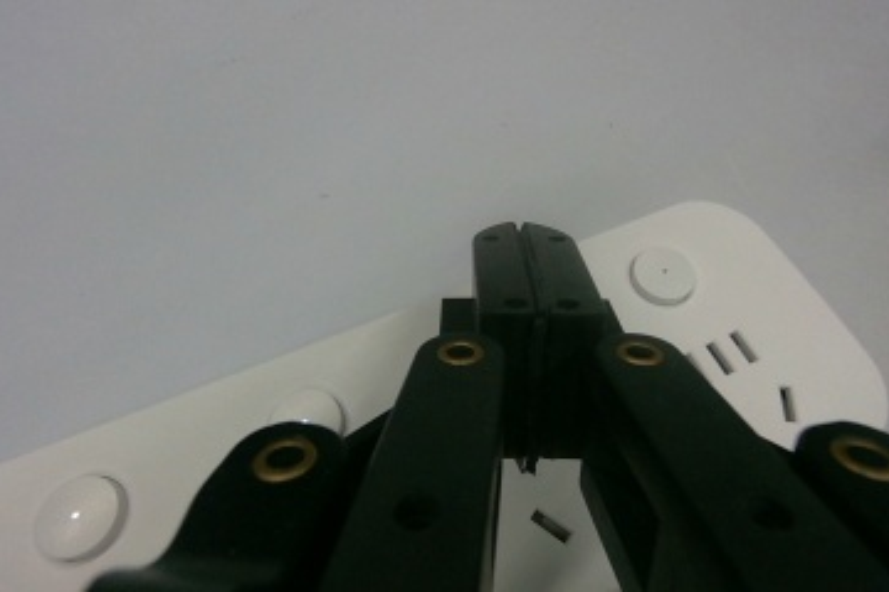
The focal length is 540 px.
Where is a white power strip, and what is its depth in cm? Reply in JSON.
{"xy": [751, 324], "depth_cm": 12.0}
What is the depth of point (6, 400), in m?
0.14
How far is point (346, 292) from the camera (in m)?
0.16
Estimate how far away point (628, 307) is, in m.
0.12
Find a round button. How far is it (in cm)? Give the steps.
Position in the image: (660, 275)
Edges: (630, 276), (695, 276)
Span in pixels = 695 - 630 = 65 px
Real span ≈ 1.5 cm
Distance = focal length * real span / span in pixels = 540 * 1.5 / 65 = 12.5 cm
